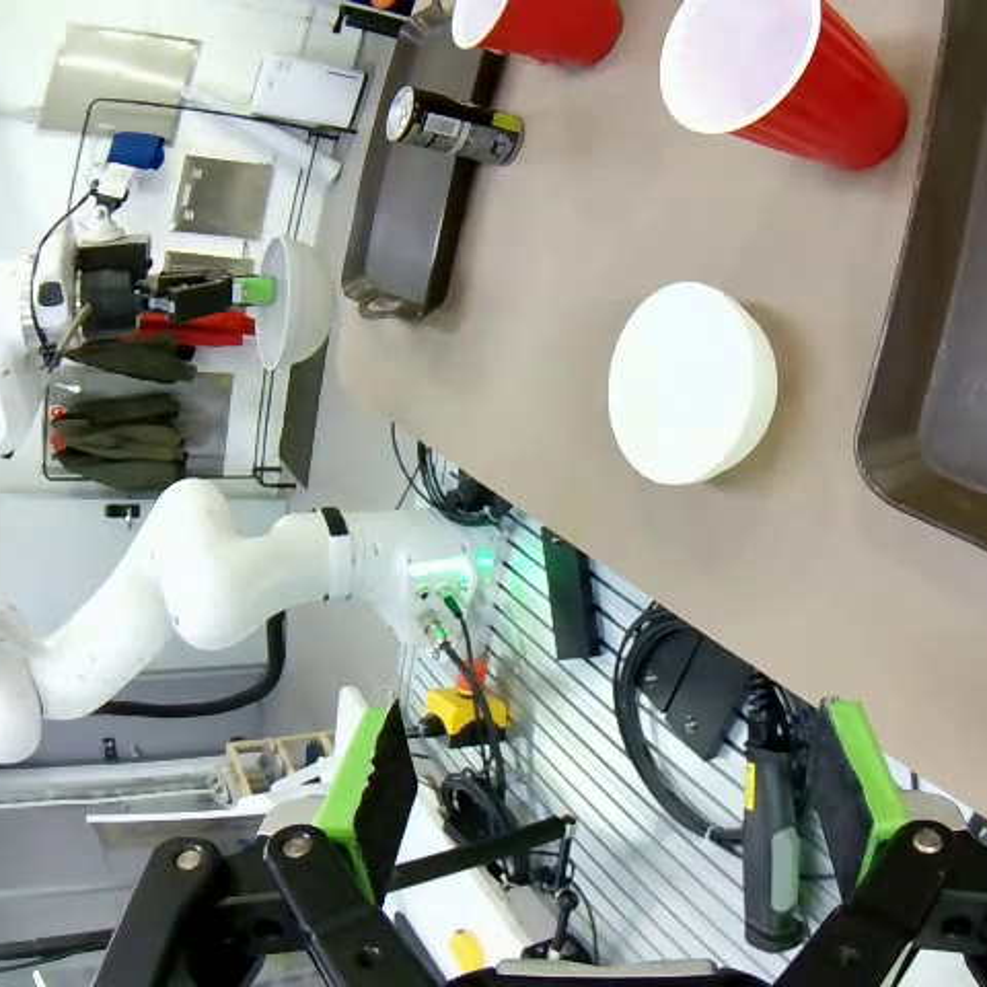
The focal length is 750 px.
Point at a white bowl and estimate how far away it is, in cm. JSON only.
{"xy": [696, 389], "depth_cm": 39.5}
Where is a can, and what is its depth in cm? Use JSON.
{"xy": [434, 122], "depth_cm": 56.5}
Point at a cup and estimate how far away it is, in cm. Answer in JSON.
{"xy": [835, 107], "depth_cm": 29.2}
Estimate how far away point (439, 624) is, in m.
0.91
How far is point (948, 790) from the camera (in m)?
0.32
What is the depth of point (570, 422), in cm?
56.4
